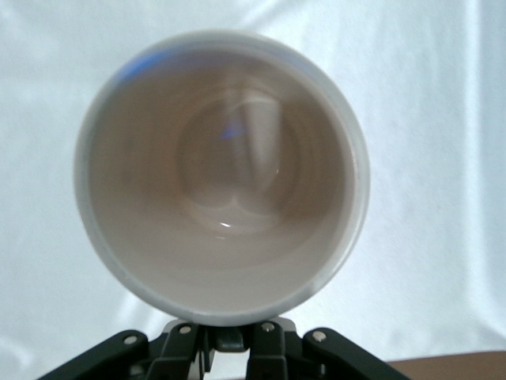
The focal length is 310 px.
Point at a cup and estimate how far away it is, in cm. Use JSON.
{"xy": [222, 164], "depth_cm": 17.8}
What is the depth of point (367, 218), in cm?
28.8
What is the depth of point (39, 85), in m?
0.268
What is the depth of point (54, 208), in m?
0.279
